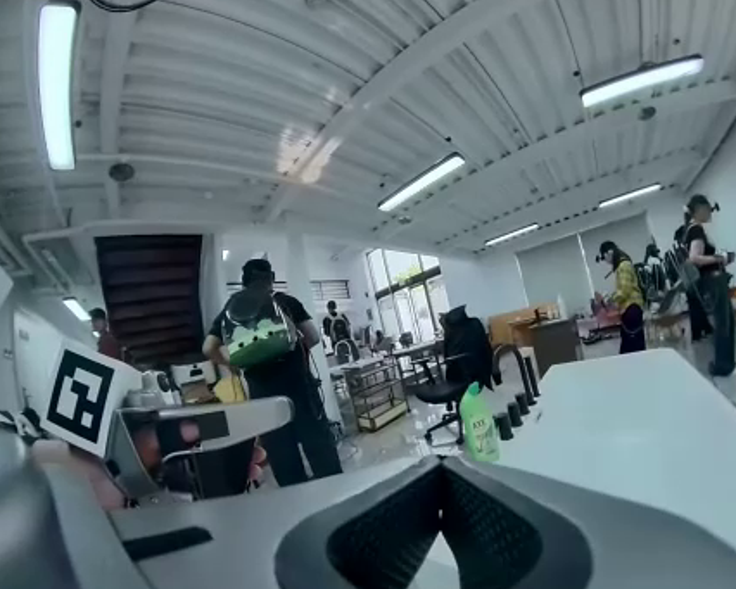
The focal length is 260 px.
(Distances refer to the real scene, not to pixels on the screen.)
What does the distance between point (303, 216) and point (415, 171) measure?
5.394ft

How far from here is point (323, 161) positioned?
95.33 inches

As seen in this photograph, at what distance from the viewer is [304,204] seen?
348.1 cm

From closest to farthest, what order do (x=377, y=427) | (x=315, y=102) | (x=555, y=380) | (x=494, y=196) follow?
(x=555, y=380), (x=315, y=102), (x=377, y=427), (x=494, y=196)

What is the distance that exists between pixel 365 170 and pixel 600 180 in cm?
388.5

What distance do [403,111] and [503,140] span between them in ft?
4.130

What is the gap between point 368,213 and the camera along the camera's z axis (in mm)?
3970

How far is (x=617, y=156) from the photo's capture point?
2.471 m

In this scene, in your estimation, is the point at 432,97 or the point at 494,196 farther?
the point at 494,196

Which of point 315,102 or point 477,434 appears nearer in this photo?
point 477,434

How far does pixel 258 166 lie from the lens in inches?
101.48

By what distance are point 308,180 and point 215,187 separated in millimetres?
1020

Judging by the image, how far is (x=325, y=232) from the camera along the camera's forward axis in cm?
393.6

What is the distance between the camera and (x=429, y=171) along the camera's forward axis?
2.539 meters

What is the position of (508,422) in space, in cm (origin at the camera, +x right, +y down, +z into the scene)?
(42.5, 40.0, 66.4)

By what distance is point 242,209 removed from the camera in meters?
3.169

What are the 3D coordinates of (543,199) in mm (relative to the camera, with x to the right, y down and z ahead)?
(3032, -1842, 3916)

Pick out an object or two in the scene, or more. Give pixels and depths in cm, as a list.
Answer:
- bottle (479, 422): 57.1 cm
